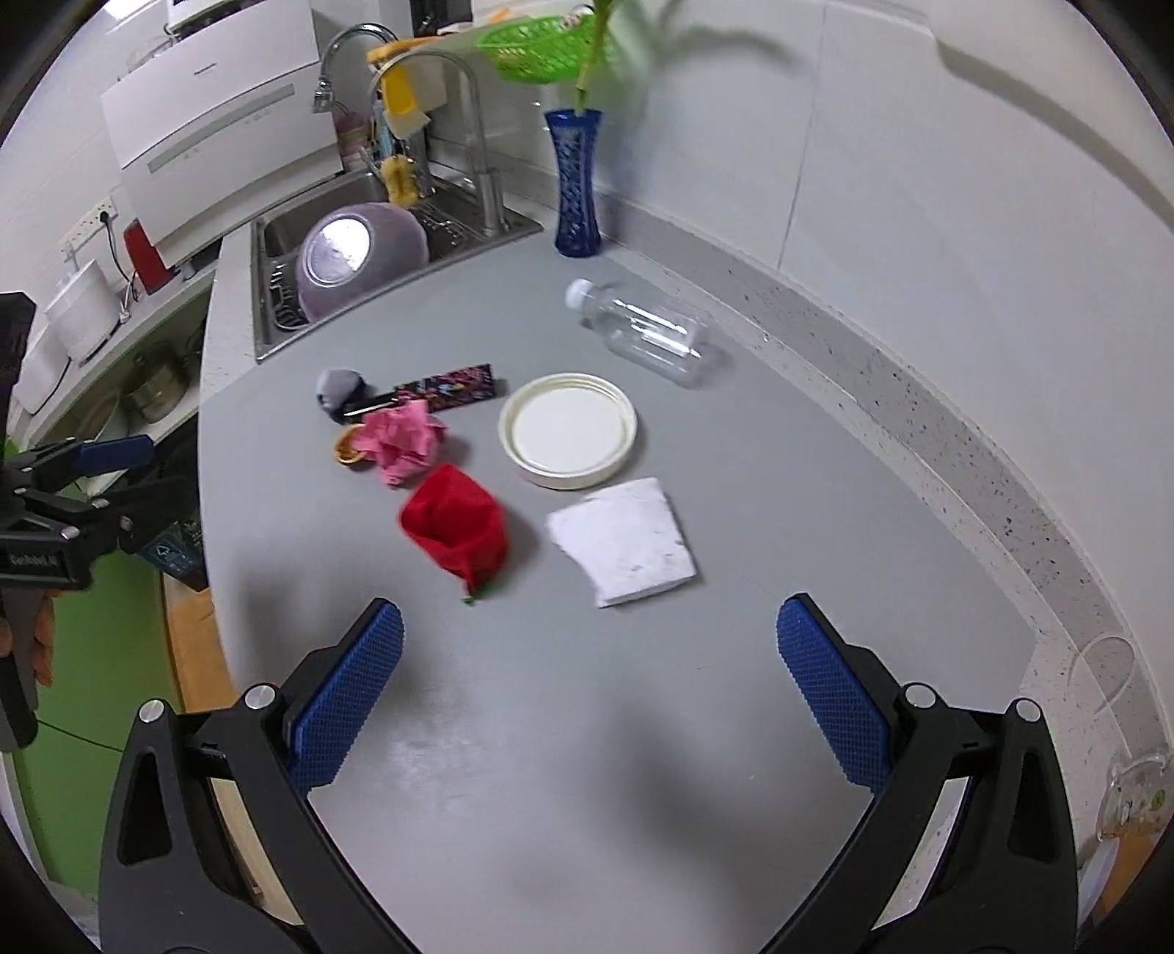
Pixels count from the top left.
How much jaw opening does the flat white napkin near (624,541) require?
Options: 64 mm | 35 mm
64 mm
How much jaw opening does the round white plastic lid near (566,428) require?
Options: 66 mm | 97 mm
97 mm
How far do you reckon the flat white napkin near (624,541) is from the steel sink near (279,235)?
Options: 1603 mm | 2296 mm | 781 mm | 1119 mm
1119 mm
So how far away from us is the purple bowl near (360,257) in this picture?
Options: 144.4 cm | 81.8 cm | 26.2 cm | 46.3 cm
46.3 cm
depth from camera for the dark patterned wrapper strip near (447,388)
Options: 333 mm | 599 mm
333 mm
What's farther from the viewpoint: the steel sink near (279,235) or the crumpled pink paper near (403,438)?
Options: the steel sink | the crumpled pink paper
the steel sink
